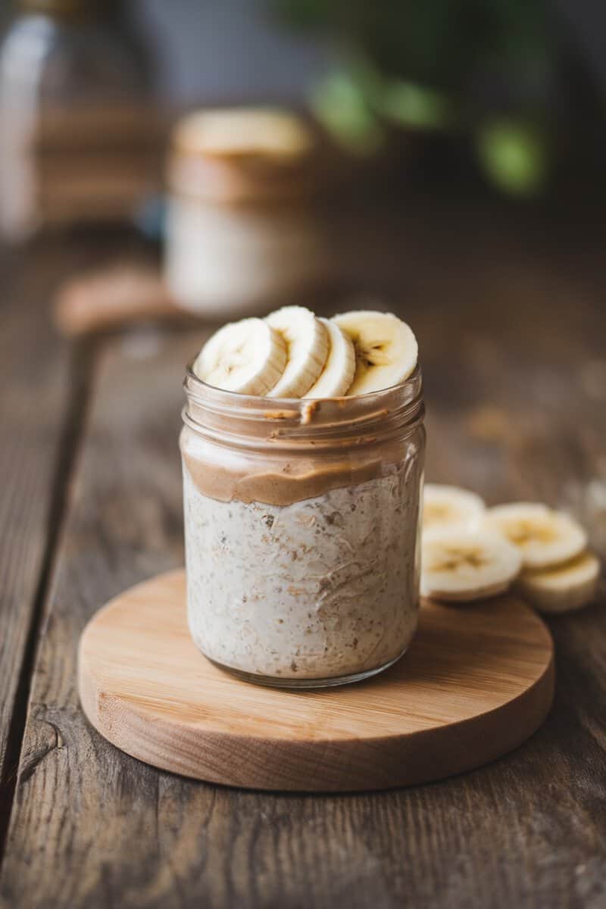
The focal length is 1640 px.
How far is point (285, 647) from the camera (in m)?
0.475
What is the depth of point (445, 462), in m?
0.665
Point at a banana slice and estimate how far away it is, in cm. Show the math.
Location: (538, 532)
Edges: (486, 512), (582, 550)
Span in the image = sqrt((582 - 486)^2 + (550 - 512)^2) = 103 px
Real span: about 3.5 cm
Distance = focal length * real span / span in the image = 1640 * 3.5 / 103 = 55.7 cm
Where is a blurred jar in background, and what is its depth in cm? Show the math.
Location: (242, 210)
Edges: (228, 315), (259, 108)
Span in the image = sqrt((259 - 228)^2 + (315 - 108)^2) = 209 px
Real span: about 10.5 cm
Distance = focal length * real span / span in the image = 1640 * 10.5 / 209 = 82.4 cm
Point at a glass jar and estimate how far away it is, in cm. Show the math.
Location: (303, 532)
Edges: (303, 401), (303, 687)
Span in the image = 687 - 401 = 286 px
Real span: about 8.3 cm
Distance = focal length * real span / span in the image = 1640 * 8.3 / 286 = 47.6 cm
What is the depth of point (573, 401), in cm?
73.7
